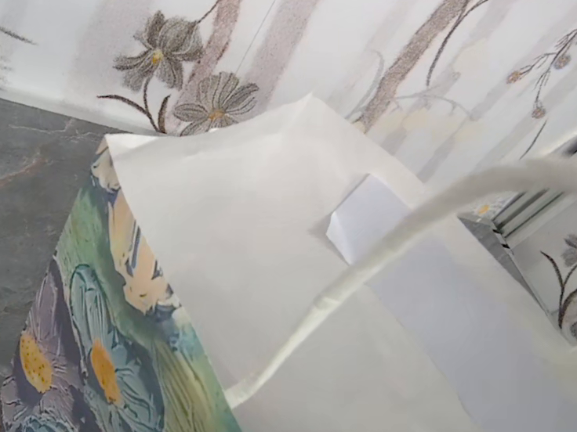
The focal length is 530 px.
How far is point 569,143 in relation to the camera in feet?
3.084

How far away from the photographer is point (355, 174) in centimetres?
23.7

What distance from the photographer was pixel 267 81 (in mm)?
653

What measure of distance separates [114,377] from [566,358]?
0.155 metres

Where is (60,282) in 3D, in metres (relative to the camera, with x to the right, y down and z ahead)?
(-0.084, 0.023, 0.180)

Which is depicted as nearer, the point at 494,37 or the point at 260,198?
the point at 260,198

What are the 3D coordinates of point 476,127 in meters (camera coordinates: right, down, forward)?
(0.259, -0.119, 0.843)

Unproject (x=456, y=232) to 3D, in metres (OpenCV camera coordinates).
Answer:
(0.062, 0.006, 0.225)

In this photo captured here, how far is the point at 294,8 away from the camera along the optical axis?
0.595 m

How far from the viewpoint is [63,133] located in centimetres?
51.3

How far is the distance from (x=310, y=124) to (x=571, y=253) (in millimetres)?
838

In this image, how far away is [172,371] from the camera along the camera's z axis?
143mm

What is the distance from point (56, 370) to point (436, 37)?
2.035ft

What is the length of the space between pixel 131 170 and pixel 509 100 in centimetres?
76.5

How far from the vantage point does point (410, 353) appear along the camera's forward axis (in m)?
0.245

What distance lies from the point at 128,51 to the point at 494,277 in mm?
460

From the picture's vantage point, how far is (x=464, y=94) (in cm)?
78.5

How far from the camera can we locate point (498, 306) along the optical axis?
0.723ft

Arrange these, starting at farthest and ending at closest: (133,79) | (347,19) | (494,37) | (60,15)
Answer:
(494,37) → (347,19) → (133,79) → (60,15)

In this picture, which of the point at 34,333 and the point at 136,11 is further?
the point at 136,11

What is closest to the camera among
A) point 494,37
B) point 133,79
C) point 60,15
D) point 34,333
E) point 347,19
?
point 34,333

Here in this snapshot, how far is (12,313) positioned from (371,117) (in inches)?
21.13

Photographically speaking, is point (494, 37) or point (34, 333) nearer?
point (34, 333)
